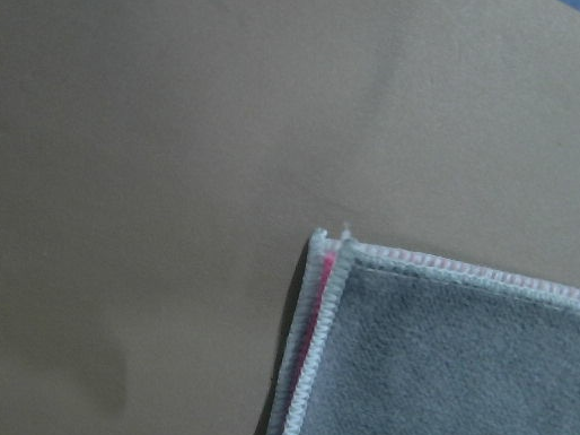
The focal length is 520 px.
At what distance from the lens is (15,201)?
0.580 ft

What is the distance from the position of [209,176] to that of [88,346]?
0.237 ft

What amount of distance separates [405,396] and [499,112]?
0.11 meters

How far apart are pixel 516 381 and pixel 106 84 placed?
0.615 feet

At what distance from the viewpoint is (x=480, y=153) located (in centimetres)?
20.4

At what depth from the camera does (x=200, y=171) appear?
0.19 metres

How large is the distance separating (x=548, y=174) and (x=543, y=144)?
0.040 ft

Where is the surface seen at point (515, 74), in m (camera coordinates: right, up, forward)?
(0.088, 0.056, 0.206)

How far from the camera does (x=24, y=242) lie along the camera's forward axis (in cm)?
17.7

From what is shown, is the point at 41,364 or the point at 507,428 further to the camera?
the point at 507,428

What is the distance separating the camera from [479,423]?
20.0 centimetres

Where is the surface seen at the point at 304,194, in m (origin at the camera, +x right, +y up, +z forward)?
(0.005, 0.008, 0.193)

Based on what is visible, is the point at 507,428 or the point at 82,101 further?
the point at 507,428

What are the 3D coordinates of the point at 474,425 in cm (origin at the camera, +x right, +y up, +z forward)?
(7.0, -7.9, 20.0)

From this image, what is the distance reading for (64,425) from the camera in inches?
7.04

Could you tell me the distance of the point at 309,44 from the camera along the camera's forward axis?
194 millimetres

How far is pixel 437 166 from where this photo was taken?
0.20m

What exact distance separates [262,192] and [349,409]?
85 mm

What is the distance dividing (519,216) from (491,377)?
0.207 feet

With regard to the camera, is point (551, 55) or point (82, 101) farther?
point (551, 55)

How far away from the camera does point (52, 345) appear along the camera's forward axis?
17.8 cm
